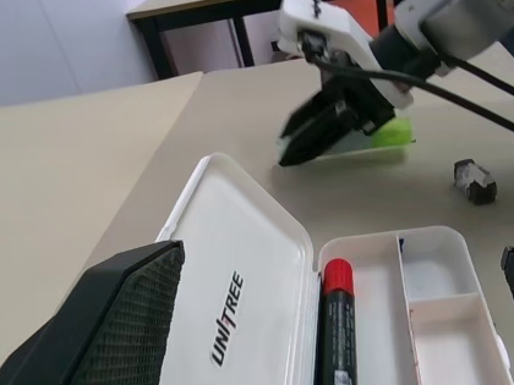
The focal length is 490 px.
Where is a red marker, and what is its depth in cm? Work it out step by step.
Location: (334, 362)
Edges: (317, 365), (355, 365)
Size in the image = 355 − 317 = 38 px
Physical size ≈ 1.7 cm
Distance from the camera = focal length × physical size ÷ size in the image = 490 × 1.7 ÷ 38 = 21.9 cm
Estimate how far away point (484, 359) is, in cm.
22.2
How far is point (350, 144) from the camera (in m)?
0.384
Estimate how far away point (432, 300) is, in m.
0.240
